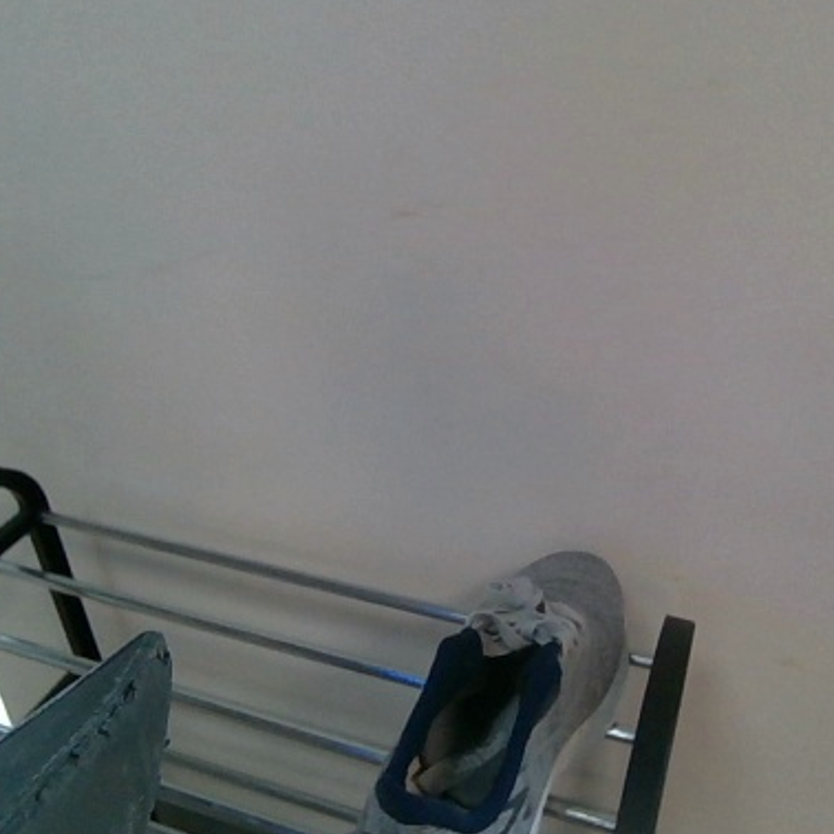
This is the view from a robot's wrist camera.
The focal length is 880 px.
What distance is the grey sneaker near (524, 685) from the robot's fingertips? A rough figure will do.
12 inches

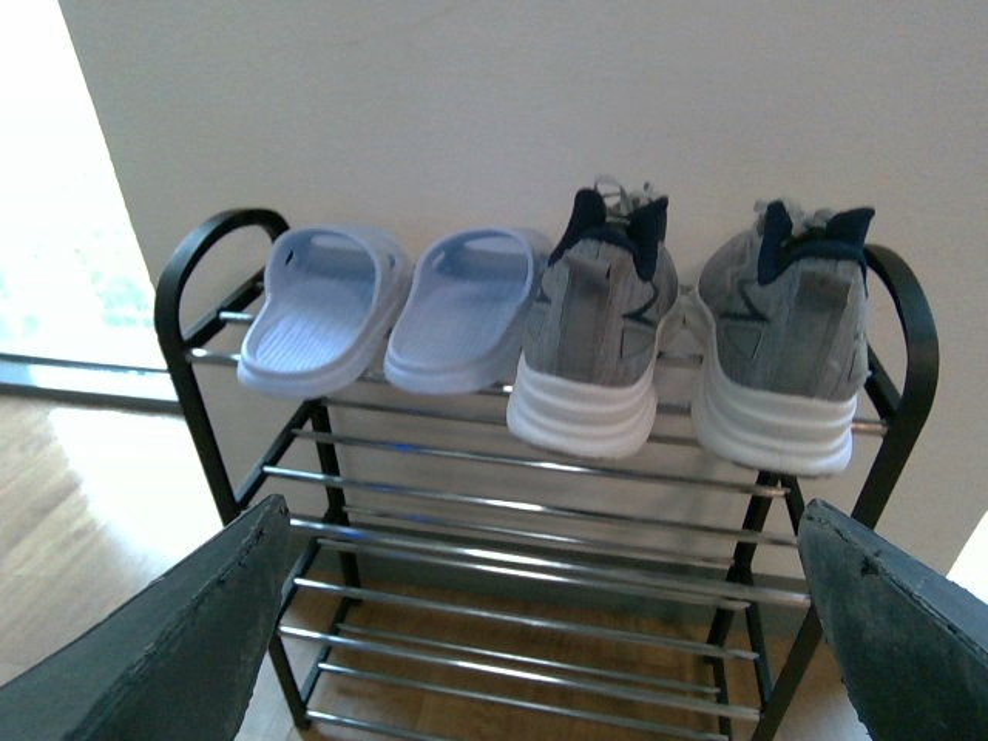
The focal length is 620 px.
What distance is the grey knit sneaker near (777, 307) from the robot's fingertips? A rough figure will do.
10 inches

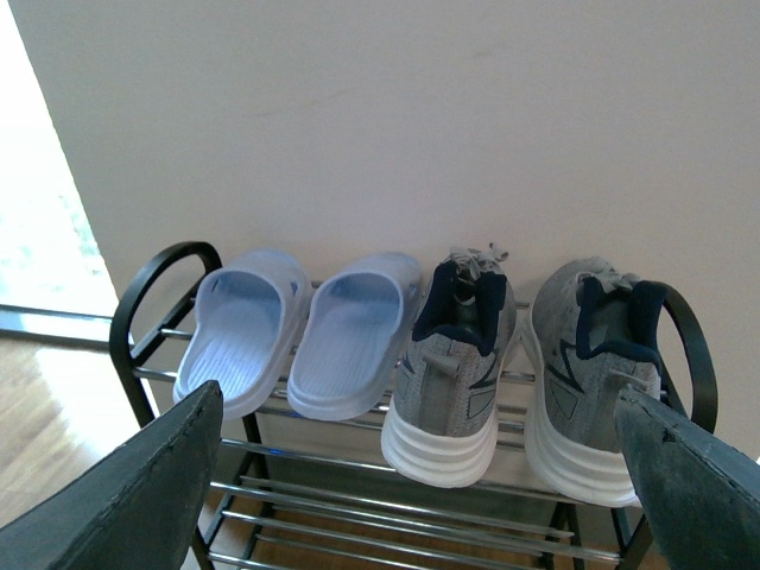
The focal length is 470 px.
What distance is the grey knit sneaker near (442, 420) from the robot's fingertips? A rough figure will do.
8 inches

